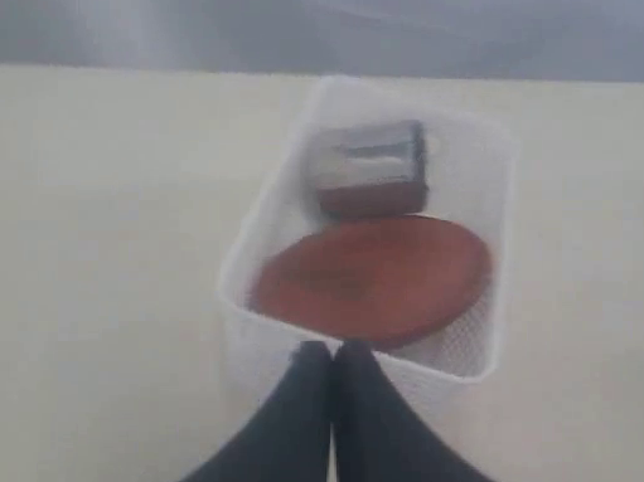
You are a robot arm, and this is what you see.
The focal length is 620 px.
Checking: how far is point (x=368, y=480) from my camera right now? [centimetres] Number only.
7.1
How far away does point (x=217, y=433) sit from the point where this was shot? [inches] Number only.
14.3
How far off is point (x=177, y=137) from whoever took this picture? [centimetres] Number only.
53.0
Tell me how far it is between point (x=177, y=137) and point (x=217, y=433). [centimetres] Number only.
26.7
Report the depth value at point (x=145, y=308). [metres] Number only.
0.414
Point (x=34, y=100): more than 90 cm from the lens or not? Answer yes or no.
no
